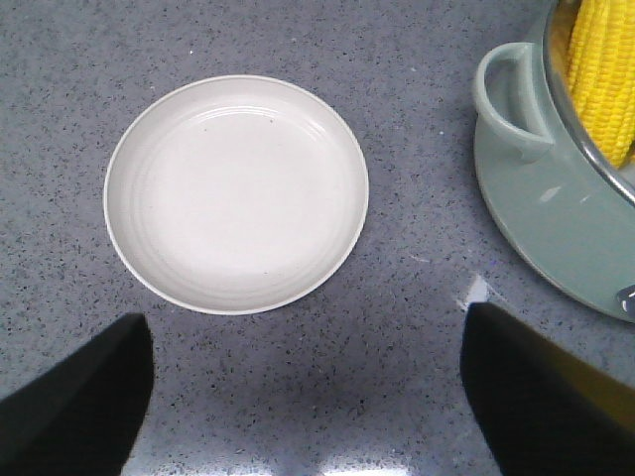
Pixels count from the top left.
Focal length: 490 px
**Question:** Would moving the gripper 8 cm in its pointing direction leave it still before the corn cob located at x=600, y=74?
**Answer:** Yes.

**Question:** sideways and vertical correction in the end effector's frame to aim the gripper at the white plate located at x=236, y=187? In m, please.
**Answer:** Left by 0.050 m and down by 0.048 m.

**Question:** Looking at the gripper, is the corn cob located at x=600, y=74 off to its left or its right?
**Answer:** Right.

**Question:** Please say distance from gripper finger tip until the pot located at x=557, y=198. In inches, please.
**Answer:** About 9.0 in.

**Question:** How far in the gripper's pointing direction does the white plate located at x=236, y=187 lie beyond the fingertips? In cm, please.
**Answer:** About 26.6 cm.

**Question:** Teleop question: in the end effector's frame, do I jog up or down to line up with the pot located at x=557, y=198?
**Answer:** Down.

